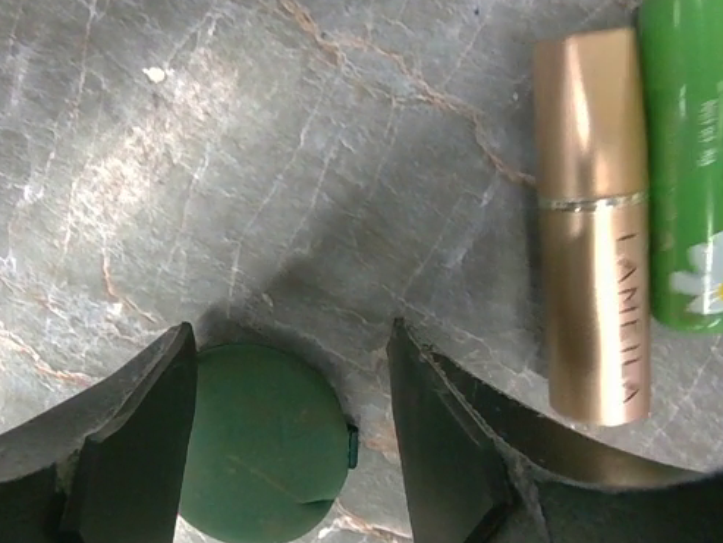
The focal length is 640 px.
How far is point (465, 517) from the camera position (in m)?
0.086

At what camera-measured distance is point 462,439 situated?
0.087m

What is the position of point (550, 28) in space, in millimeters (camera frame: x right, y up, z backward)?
(40, 51, -138)

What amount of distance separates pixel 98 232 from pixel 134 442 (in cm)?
7.7

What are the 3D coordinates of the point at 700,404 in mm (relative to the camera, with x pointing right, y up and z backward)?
(80, -32, -158)

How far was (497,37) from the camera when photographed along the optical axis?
0.454 feet

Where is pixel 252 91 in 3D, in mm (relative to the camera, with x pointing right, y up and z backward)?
(-25, 41, -142)

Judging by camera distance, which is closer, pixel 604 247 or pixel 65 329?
pixel 604 247

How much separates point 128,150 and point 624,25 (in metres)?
0.112

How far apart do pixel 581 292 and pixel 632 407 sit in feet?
0.089

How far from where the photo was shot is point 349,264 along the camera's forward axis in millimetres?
151

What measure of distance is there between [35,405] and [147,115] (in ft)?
0.276

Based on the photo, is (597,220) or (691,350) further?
(691,350)

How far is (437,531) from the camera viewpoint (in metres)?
0.102

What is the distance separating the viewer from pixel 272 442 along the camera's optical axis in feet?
0.479

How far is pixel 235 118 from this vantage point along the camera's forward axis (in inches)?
5.64

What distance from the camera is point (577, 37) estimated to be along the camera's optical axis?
0.412 ft

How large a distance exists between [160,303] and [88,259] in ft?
0.069

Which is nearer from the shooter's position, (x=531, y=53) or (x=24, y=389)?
(x=531, y=53)

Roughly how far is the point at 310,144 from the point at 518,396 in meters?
0.079

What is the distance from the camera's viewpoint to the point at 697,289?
0.441 ft
